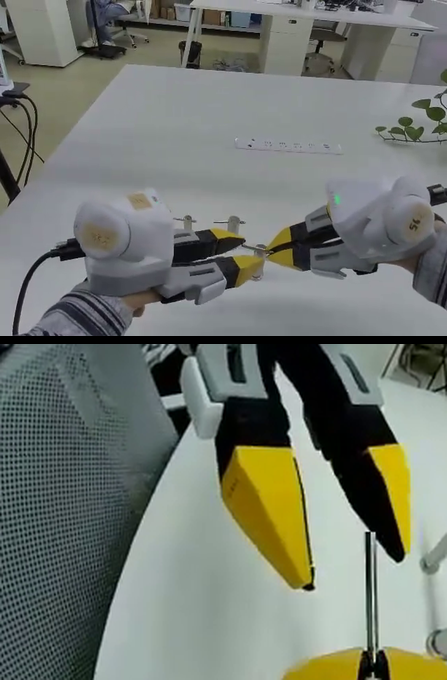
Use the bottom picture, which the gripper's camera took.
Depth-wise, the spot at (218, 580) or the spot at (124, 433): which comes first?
the spot at (218, 580)
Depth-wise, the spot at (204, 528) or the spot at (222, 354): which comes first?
the spot at (222, 354)
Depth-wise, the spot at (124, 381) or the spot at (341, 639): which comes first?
the spot at (341, 639)
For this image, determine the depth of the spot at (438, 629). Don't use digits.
twenty-one centimetres
